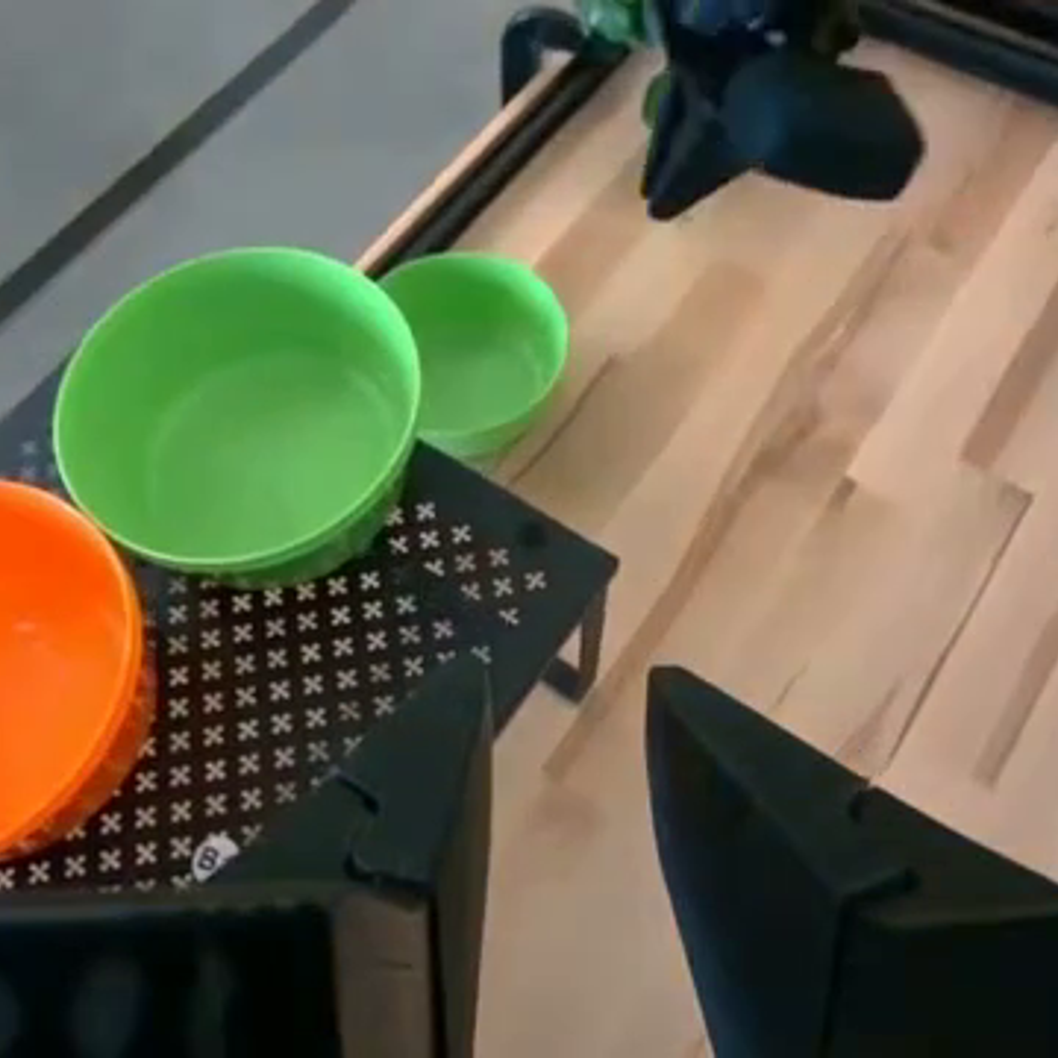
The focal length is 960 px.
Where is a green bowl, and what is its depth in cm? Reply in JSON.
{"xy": [242, 380], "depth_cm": 35.5}
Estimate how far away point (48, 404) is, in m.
0.371
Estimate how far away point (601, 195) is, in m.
0.603
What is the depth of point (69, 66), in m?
1.982
